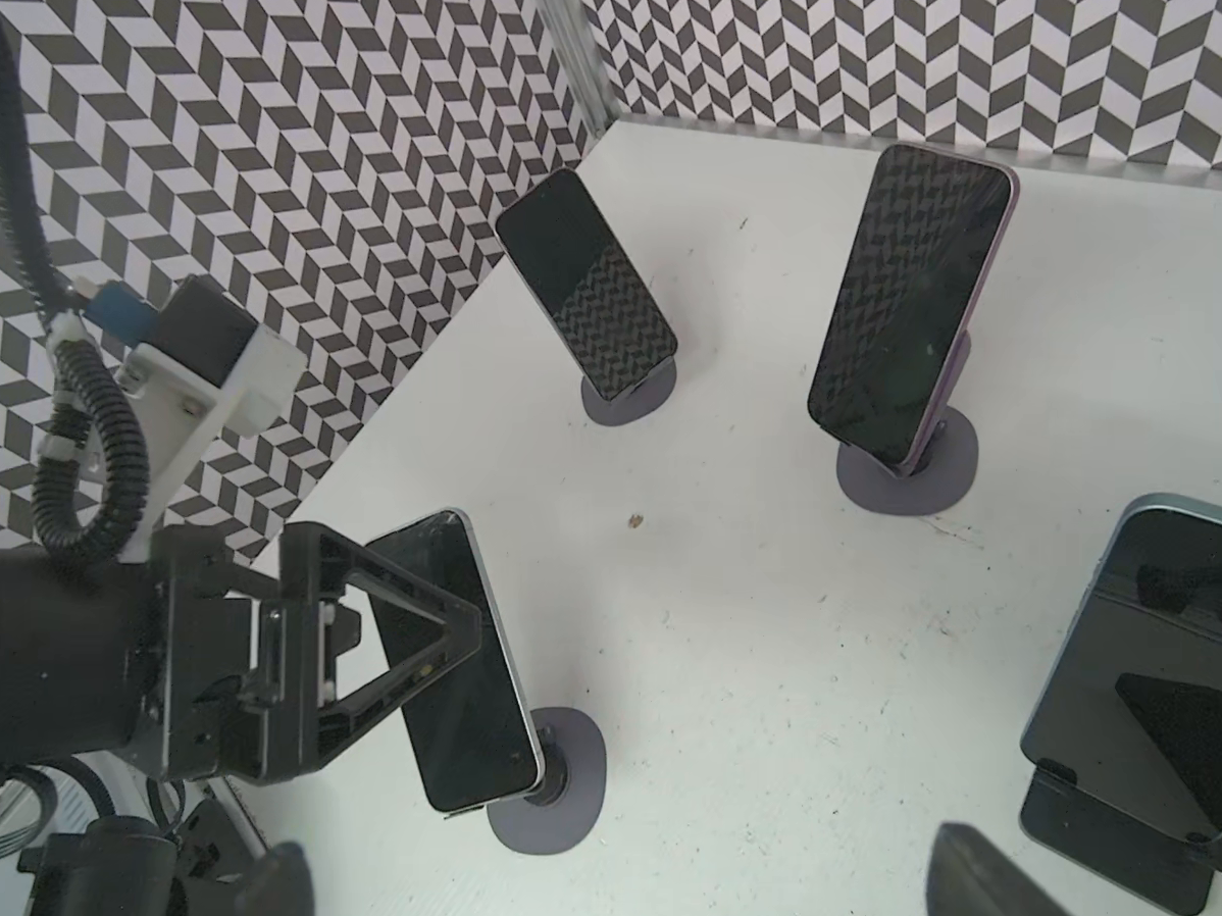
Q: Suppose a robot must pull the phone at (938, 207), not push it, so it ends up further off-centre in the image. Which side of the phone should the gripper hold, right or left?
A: Right.
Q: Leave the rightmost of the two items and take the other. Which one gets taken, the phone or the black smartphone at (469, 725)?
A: The black smartphone.
